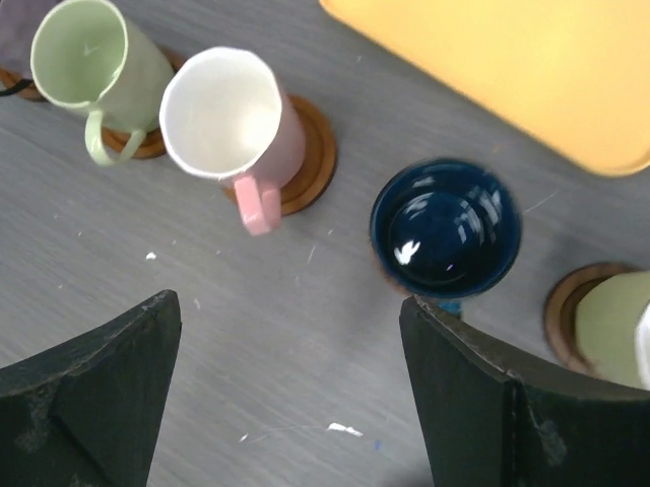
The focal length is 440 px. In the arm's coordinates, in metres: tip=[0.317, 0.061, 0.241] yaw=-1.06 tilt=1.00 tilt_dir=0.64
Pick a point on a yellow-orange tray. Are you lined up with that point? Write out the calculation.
Yellow-orange tray: pixel (595, 71)
Spot straight below the gripper: (345, 301)
Gap right in the picture ≈ 0.196 m
Gap up in the picture ≈ 0.177 m
Picture right, in the arm's axes = (cos(yaw), sin(yaw)) = (cos(-1.06), sin(-1.06)) = (0.489, -0.872)
Picture up, in the arm's axes = (-sin(yaw), cos(yaw)) = (0.872, 0.489)
Move = gap right · picture right + gap up · picture up = 0.196 · (0.489, -0.872) + 0.177 · (0.872, 0.489) = (0.250, -0.084) m
Target = tip + move = (0.317, 0.061) + (0.250, -0.084) = (0.567, -0.023) m
Length of the move = √(0.250² + (-0.084)²) = 0.264 m
Lined up (within 0.02 m)? 0.264 ≥ 0.02, so no
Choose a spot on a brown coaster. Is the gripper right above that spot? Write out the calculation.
Brown coaster: pixel (305, 188)
Spot straight below the gripper: (345, 301)
Gap right in the picture ≈ -0.031 m
Gap up in the picture ≈ 0.095 m
Picture right, in the arm's axes = (cos(yaw), sin(yaw)) = (cos(-1.06), sin(-1.06)) = (0.489, -0.872)
Picture up, in the arm's axes = (-sin(yaw), cos(yaw)) = (0.872, 0.489)
Move = gap right · picture right + gap up · picture up = -0.031 · (0.489, -0.872) + 0.095 · (0.872, 0.489) = (0.068, 0.073) m
Target = tip + move = (0.317, 0.061) + (0.068, 0.073) = (0.385, 0.134) m
Length of the move = √(0.068² + 0.073²) = 0.100 m
Lined up (within 0.02 m)? 0.100 ≥ 0.02, so no
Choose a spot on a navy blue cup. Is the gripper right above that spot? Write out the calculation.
Navy blue cup: pixel (445, 218)
Spot straight below the gripper: (345, 301)
Gap right in the picture ≈ 0.079 m
Gap up in the picture ≈ 0.063 m
Picture right, in the arm's axes = (cos(yaw), sin(yaw)) = (cos(-1.06), sin(-1.06)) = (0.489, -0.872)
Picture up, in the arm's axes = (-sin(yaw), cos(yaw)) = (0.872, 0.489)
Move = gap right · picture right + gap up · picture up = 0.079 · (0.489, -0.872) + 0.063 · (0.872, 0.489) = (0.094, -0.038) m
Target = tip + move = (0.317, 0.061) + (0.094, -0.038) = (0.411, 0.023) m
Length of the move = √(0.094² + (-0.038)²) = 0.101 m
Lined up (within 0.02 m)? 0.101 ≥ 0.02, so no
